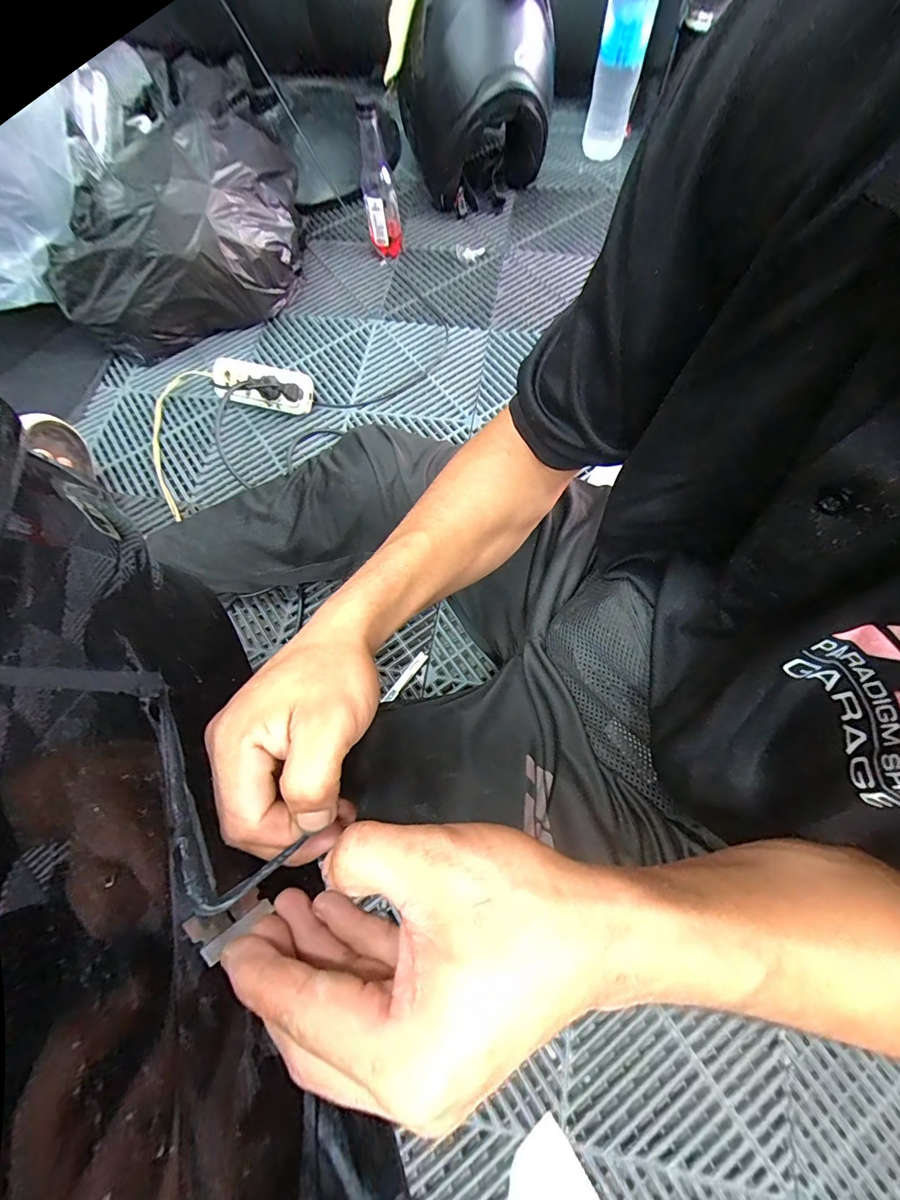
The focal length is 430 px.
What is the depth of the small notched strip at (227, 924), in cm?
18.7
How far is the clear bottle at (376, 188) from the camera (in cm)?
71.3
